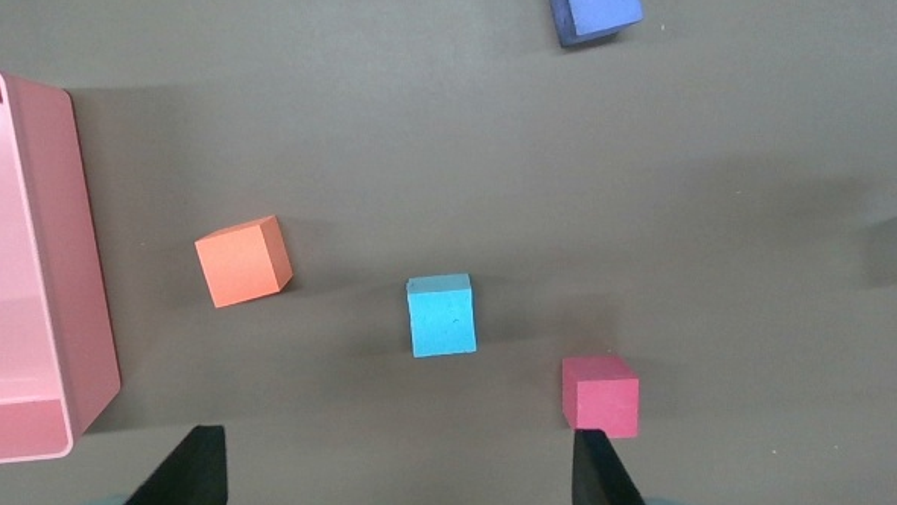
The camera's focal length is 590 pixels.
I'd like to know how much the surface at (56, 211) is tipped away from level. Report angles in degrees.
85 deg
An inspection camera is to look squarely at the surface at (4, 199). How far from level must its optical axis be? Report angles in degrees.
89 deg
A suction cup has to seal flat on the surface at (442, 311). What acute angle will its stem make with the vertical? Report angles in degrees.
1 deg
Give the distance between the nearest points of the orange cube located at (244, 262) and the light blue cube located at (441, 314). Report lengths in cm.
11cm
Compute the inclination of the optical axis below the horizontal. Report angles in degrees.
78 deg
